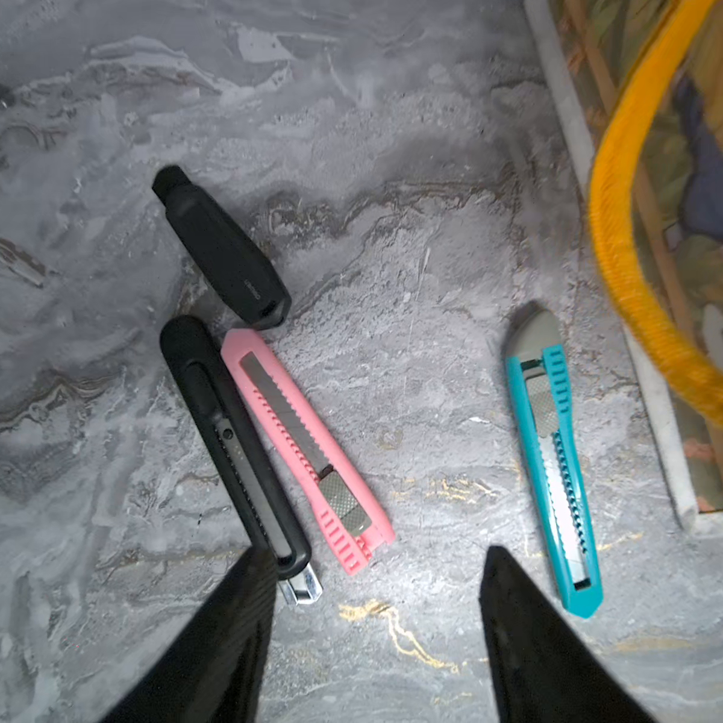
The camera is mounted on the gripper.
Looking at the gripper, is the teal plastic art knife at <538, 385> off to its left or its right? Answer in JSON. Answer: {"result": "right"}
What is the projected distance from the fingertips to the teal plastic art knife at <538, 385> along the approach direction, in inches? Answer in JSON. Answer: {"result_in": 4.9}
